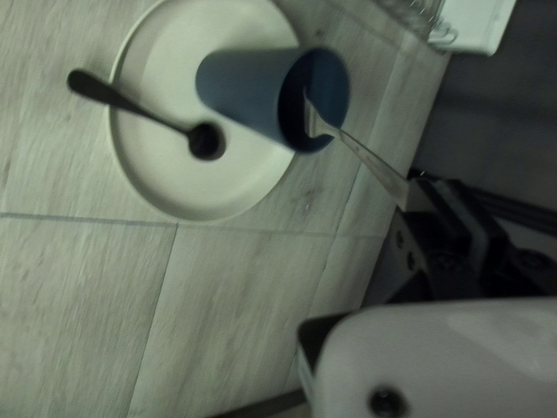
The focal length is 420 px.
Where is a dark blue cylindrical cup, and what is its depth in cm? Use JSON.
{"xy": [253, 83], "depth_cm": 35.4}
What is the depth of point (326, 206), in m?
0.66
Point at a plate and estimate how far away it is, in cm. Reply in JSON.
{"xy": [201, 191], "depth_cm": 48.8}
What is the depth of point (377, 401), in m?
0.07
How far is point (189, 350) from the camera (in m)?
0.57
